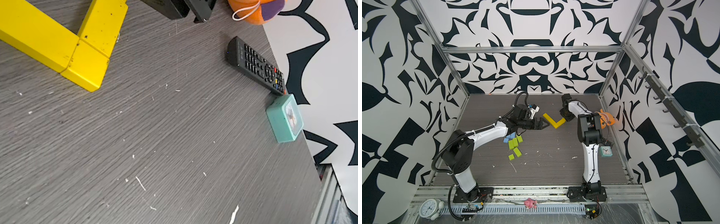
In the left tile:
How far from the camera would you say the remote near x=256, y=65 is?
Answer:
about 44.3 centimetres
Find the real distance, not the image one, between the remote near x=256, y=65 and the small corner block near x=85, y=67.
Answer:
about 29.1 centimetres
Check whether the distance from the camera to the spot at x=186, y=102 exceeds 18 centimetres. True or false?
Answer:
true
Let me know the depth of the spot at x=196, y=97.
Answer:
about 35.3 centimetres
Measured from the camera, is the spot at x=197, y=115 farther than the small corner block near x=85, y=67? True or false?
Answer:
true
